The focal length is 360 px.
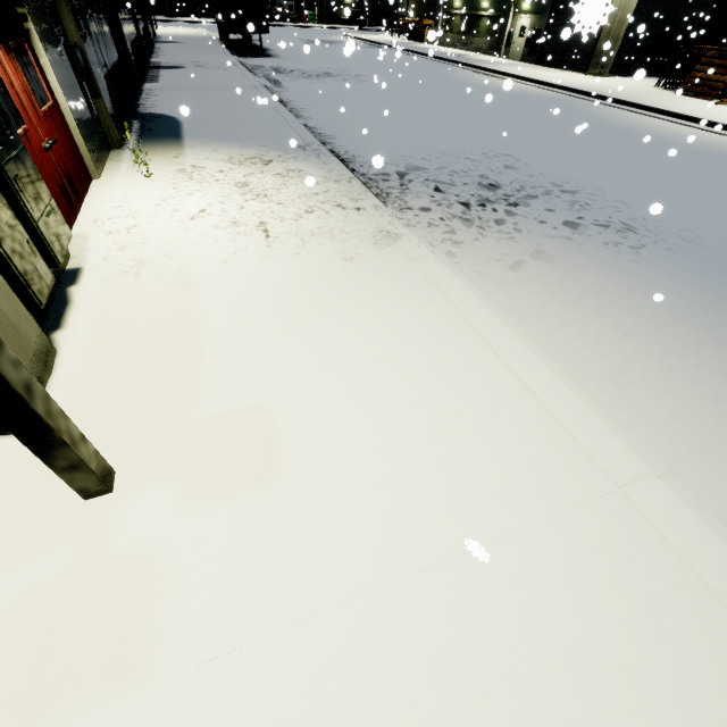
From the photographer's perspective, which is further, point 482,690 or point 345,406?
point 345,406

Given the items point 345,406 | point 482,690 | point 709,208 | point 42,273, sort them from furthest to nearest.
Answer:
point 709,208 → point 42,273 → point 345,406 → point 482,690

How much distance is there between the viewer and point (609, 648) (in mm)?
2041

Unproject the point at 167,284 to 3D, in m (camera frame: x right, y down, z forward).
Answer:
(-2.37, -0.95, 4.39)

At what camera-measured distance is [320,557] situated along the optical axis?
231 centimetres

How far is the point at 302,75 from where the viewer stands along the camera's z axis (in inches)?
757

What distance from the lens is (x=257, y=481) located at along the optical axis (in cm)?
267

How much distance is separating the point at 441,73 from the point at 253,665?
28878 mm

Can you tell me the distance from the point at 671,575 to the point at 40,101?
8.95 m

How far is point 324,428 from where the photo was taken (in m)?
3.01

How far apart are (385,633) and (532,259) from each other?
5.56 m

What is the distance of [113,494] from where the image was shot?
254 centimetres

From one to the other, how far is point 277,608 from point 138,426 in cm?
182

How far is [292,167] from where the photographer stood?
25.3 feet

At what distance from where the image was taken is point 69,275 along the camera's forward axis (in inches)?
175

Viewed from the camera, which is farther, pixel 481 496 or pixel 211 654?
pixel 481 496

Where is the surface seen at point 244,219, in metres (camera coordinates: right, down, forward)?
(-1.89, -2.29, 5.80)

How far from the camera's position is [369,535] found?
7.94 ft

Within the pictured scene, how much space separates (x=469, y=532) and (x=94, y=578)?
92.6 inches

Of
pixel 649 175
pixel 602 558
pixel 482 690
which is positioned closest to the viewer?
pixel 482 690

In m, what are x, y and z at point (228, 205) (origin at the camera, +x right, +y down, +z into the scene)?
(-2.29, -2.69, 6.18)

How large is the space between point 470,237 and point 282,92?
14.1 m

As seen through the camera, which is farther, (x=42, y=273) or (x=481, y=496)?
(x=42, y=273)
